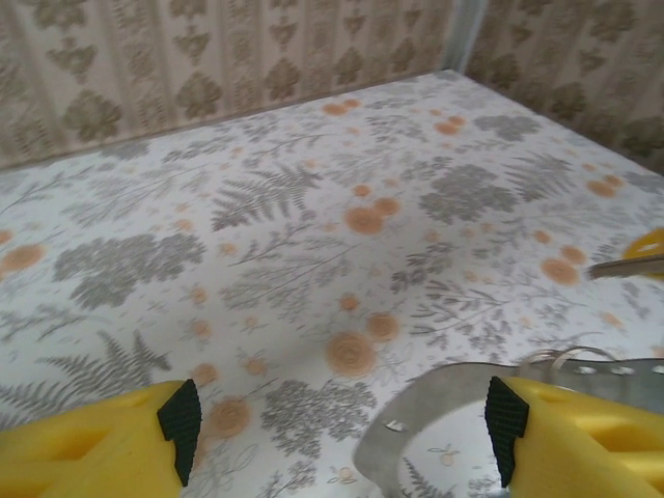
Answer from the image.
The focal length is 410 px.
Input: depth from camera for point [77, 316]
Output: about 13 inches
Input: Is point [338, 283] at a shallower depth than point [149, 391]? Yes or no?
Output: no
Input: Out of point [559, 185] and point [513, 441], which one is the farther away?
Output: point [559, 185]
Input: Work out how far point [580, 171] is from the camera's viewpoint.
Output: about 24 inches
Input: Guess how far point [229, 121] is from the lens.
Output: about 23 inches
